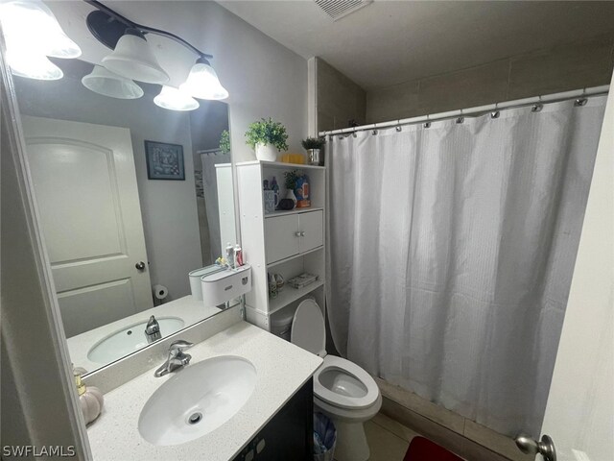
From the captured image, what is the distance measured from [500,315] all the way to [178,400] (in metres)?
1.59

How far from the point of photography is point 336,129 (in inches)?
73.0

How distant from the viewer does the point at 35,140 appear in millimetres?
738

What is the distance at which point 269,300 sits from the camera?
54.2 inches

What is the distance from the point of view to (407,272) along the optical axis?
1.53 metres

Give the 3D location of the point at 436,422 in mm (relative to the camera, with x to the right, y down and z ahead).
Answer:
(812, 1196, 1522)

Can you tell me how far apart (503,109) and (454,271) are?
0.86 m

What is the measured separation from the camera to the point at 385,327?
1.69m

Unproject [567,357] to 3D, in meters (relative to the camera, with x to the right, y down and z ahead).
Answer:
(0.54, 0.26, 0.51)

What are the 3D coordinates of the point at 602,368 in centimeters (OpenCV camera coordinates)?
(49, 23, 41)

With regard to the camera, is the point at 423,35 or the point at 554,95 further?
the point at 423,35

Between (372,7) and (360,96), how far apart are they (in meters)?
0.93

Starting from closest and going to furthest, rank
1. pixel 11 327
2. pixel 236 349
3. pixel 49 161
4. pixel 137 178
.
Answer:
pixel 11 327
pixel 49 161
pixel 137 178
pixel 236 349

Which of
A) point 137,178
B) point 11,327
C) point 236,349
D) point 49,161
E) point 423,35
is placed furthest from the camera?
point 423,35

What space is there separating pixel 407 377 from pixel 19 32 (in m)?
2.37

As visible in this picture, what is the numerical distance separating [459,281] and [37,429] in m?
1.62

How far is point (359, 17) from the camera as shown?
125cm

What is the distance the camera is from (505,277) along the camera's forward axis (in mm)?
1268

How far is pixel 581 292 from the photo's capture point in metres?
0.48

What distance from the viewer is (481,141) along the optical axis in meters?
1.23

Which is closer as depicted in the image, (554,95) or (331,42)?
(554,95)

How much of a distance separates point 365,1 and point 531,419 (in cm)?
229
